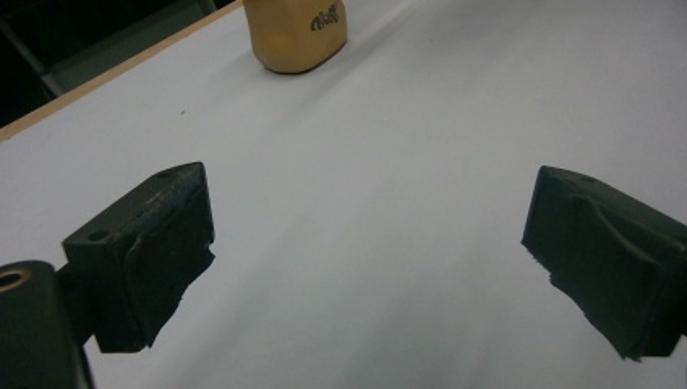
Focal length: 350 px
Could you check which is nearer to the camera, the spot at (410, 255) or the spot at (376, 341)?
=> The spot at (376, 341)
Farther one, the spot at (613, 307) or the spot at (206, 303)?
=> The spot at (206, 303)
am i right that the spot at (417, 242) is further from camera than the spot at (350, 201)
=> No
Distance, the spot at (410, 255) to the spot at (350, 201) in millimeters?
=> 45 mm
